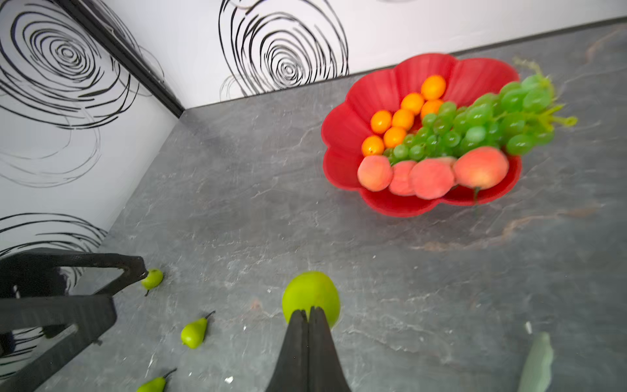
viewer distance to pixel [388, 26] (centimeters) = 41.1
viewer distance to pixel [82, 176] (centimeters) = 54.5
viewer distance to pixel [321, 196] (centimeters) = 34.7
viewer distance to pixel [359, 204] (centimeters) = 31.6
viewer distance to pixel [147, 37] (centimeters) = 58.5
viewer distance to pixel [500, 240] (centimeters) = 23.3
